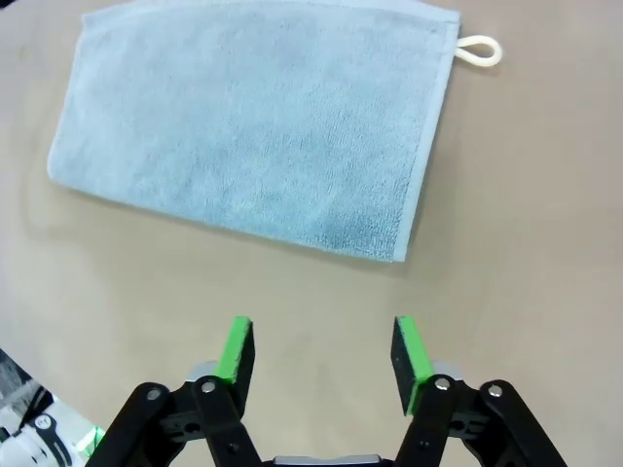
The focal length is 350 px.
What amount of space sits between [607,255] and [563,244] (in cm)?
4.2

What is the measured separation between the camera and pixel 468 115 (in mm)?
198

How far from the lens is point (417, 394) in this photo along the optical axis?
10.2 centimetres

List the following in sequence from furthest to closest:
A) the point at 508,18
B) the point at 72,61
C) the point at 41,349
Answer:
the point at 41,349
the point at 72,61
the point at 508,18

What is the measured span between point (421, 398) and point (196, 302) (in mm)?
229

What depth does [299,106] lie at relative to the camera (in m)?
0.224

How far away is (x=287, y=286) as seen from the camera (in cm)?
25.5

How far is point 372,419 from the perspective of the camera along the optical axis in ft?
0.854

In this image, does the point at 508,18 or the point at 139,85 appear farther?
the point at 139,85

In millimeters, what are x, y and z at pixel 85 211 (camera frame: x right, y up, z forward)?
(-228, 29, 300)

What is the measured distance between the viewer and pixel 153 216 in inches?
10.90

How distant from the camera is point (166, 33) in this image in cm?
23.8

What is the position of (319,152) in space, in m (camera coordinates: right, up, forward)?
(0.004, 0.058, 0.226)

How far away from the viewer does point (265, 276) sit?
25.8 centimetres

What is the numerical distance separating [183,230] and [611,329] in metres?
0.349

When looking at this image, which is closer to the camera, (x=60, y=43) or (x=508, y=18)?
(x=508, y=18)

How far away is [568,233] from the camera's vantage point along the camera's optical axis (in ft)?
0.632

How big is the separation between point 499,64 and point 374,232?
139 millimetres

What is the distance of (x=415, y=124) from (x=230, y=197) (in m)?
0.138

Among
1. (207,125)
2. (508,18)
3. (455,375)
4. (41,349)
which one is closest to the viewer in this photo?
(455,375)

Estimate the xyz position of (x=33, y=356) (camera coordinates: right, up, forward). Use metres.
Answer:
(-0.437, -0.182, 0.404)

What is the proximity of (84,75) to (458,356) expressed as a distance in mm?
417

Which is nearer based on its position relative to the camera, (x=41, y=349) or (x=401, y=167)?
(x=401, y=167)
